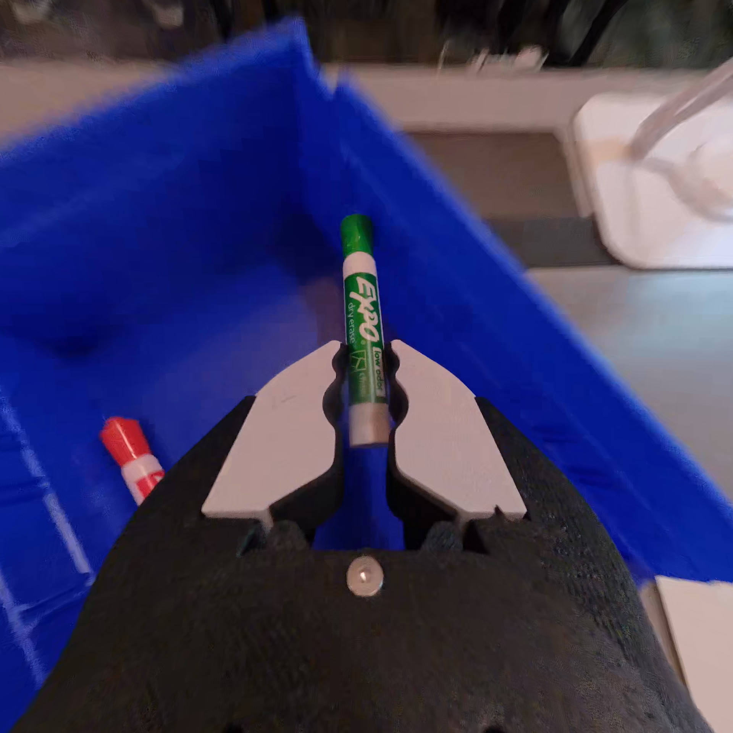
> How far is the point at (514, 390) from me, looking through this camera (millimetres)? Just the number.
149
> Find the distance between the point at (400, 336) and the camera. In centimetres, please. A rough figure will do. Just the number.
21
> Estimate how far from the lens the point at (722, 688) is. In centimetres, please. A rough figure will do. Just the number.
17
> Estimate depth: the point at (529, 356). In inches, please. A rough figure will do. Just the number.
5
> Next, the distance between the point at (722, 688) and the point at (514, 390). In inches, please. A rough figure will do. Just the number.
8
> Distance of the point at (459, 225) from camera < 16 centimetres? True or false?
true
